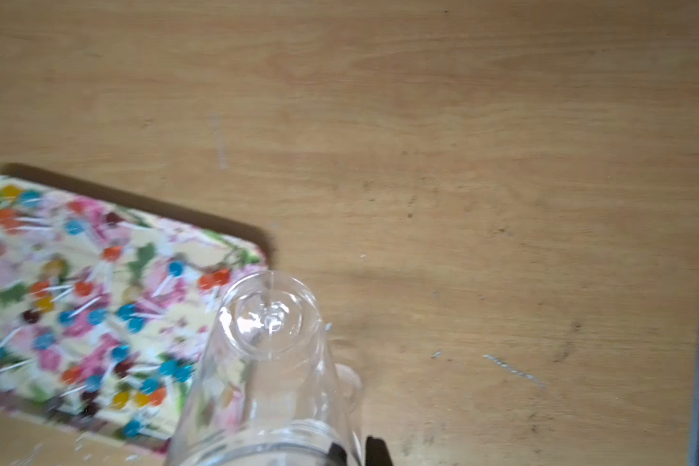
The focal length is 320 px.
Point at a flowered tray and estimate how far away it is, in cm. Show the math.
Position in the image: (91, 284)
Opposite edges: (68, 426), (125, 207)
Apparent size = sqrt((125 - 68)^2 + (426 - 207)^2) = 226 px
Real size ≈ 21.6 cm
Depth = focal length * real size / apparent size = 320 * 21.6 / 226 = 30.6 cm
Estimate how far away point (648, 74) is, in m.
0.295
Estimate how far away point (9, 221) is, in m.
0.324
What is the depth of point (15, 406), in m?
0.325
